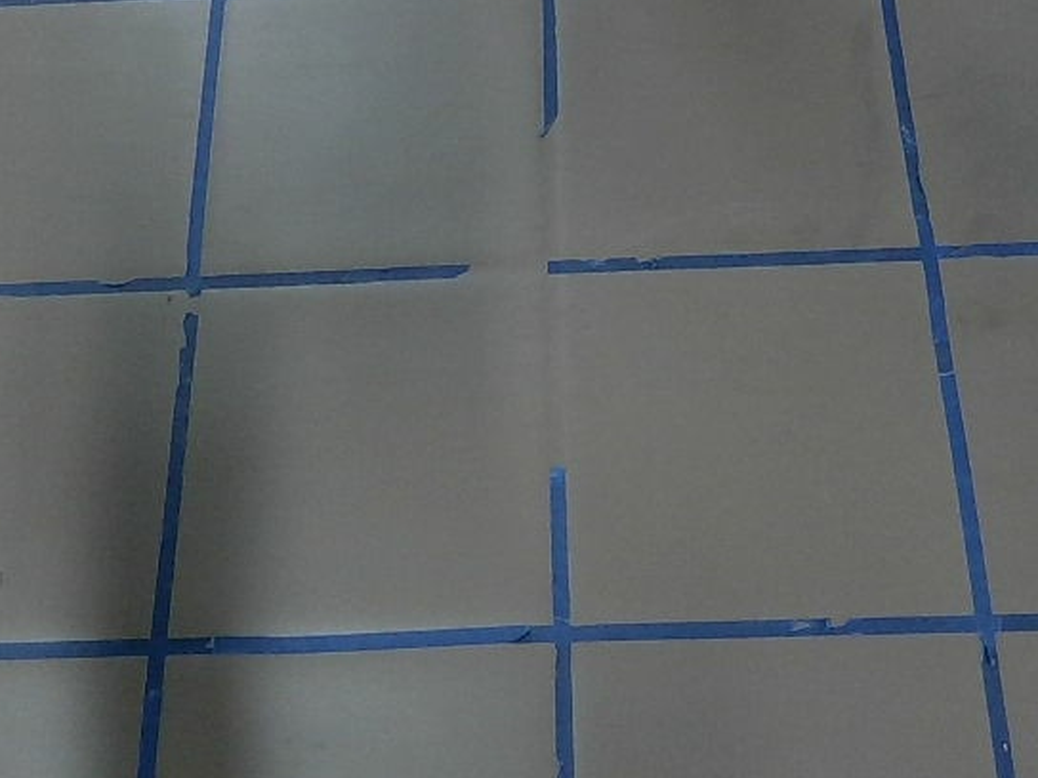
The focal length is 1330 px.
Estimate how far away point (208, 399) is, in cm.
86.1
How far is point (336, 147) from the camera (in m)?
0.93
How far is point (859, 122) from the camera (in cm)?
91.2
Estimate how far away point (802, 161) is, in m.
0.91
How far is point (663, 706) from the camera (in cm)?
76.7
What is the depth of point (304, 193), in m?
0.92
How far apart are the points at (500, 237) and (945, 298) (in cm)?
29.3
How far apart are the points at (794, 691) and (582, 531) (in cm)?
15.2
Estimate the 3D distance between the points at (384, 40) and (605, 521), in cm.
38.8
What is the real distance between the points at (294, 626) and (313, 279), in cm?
22.8
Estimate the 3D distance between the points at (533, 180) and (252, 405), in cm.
24.0
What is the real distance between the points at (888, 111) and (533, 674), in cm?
44.5
